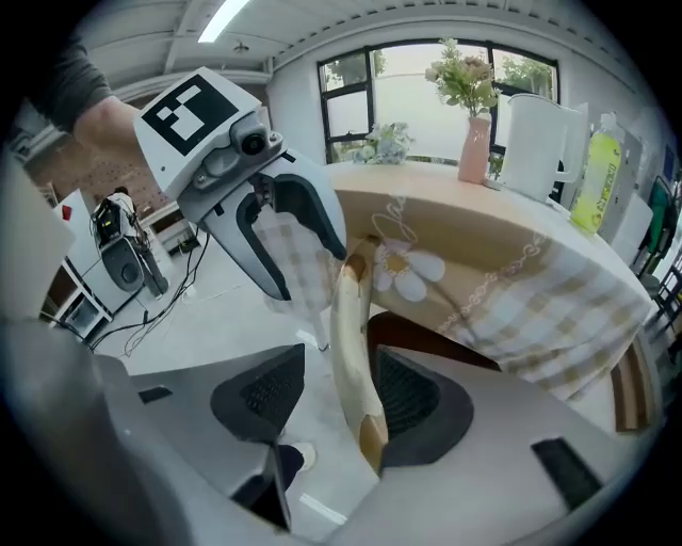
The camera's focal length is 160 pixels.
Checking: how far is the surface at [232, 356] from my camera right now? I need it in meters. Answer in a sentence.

Relative to the camera, the surface at [232, 356] sits at a depth of 0.77 m.

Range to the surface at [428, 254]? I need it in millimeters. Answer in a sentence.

The distance from the camera to the surface at [428, 254] is 239 mm.

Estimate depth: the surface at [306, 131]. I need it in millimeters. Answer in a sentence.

Looking through the camera, the surface at [306, 131] is about 2369 mm away.

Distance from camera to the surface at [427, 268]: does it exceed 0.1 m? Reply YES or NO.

YES

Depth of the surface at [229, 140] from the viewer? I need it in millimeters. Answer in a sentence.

From the lens, the surface at [229, 140] is about 90 mm away.

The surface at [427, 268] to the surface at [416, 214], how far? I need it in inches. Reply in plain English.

Straight-line distance, the surface at [427, 268] to the surface at [416, 214]: 5 in.

